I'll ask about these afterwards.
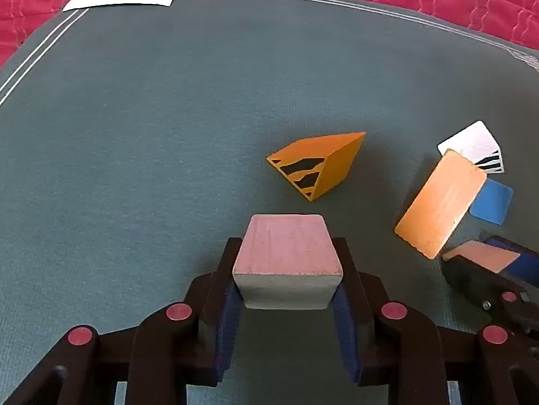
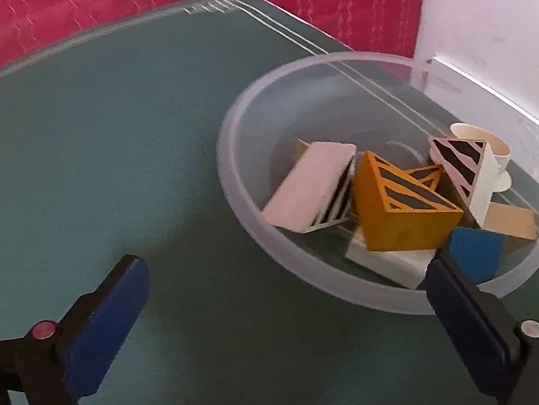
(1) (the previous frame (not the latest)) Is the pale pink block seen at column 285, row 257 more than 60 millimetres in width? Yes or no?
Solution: no
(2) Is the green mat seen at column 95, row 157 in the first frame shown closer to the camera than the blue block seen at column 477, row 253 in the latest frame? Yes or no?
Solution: no
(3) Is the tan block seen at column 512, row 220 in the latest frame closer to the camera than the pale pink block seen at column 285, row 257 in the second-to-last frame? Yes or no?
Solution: no
